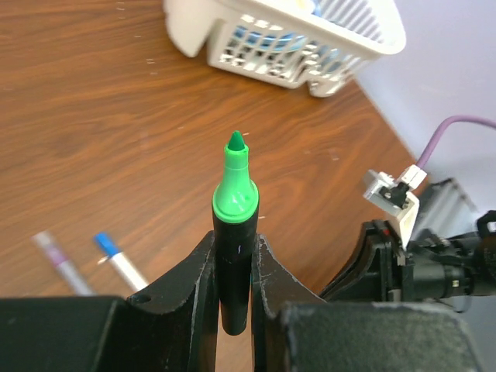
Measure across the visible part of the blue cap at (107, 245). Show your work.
Physical size ~ 2.8 cm
Endpoints: (98, 234), (114, 254)
Size in pixels = sqrt((114 - 98)**2 + (254 - 234)**2) = 26 px
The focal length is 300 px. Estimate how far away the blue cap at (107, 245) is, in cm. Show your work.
Distance = focal length * physical size / size in pixels = 300 * 2.8 / 26 = 32.3 cm
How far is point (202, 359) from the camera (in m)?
0.077
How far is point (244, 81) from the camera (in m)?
0.533
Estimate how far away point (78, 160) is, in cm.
35.7
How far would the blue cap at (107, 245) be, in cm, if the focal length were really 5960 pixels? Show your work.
Distance = focal length * physical size / size in pixels = 5960 * 2.8 / 26 = 641.8 cm
